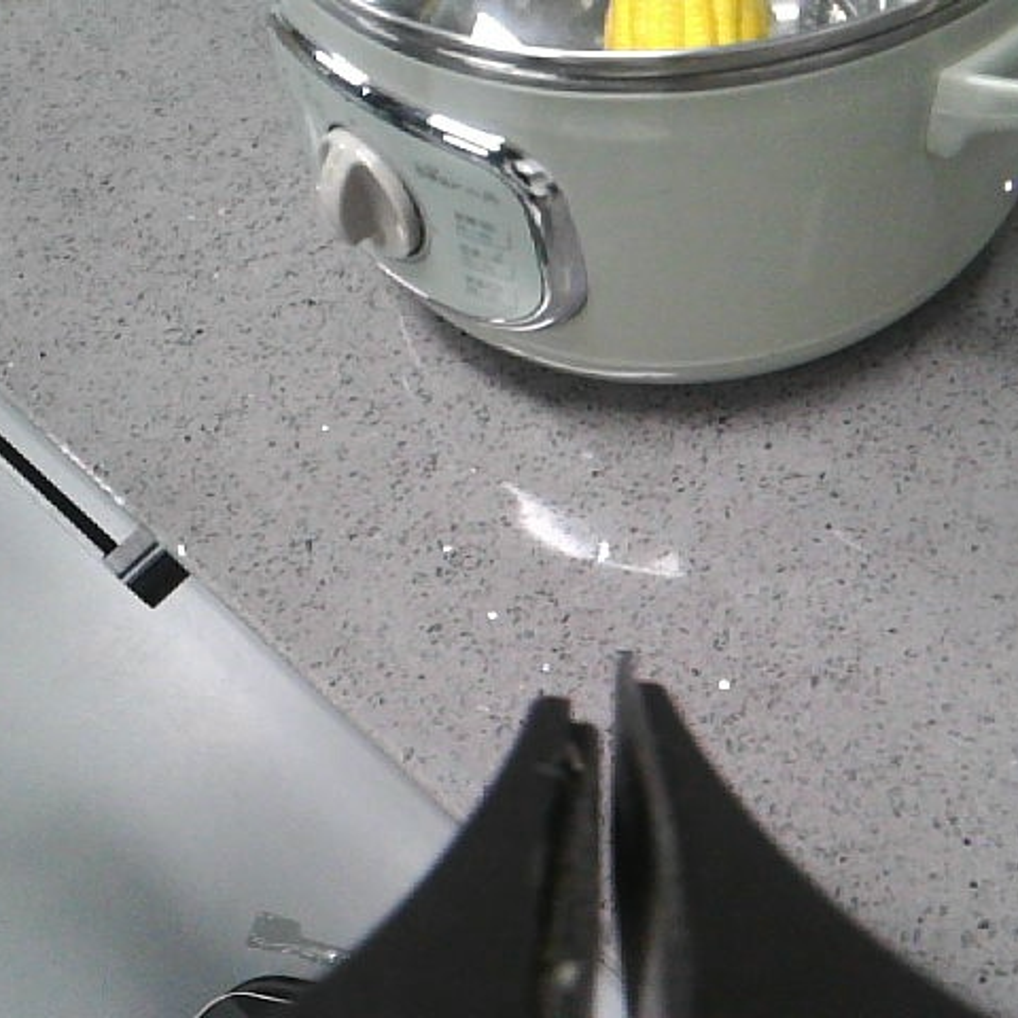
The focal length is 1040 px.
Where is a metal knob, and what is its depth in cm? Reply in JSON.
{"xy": [367, 206], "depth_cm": 29.3}
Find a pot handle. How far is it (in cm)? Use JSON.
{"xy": [980, 100], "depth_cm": 24.7}
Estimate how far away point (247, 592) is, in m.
0.333
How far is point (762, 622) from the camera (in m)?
0.312
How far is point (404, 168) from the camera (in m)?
0.274
